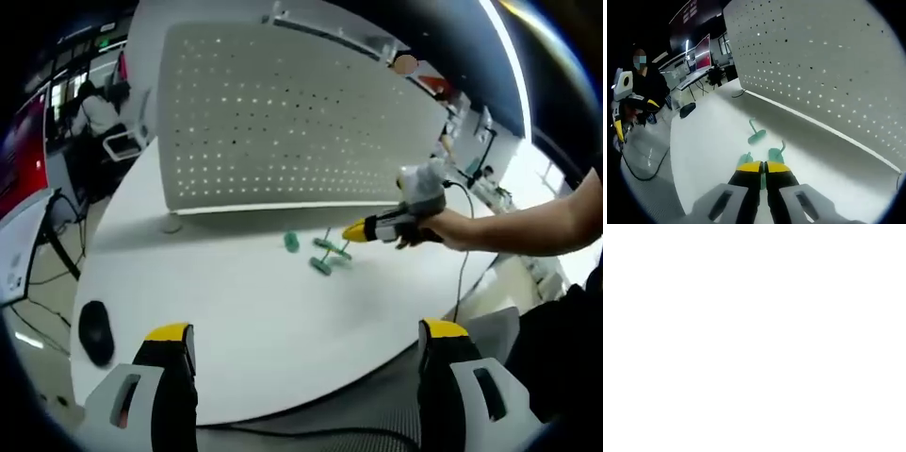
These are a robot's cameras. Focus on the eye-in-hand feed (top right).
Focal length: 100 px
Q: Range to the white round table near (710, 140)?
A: 228 millimetres.
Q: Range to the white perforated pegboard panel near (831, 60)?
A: 112 millimetres.
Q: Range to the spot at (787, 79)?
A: 211 millimetres.
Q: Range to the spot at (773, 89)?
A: 266 millimetres.
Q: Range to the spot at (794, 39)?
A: 135 millimetres.
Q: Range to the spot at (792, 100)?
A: 235 millimetres.
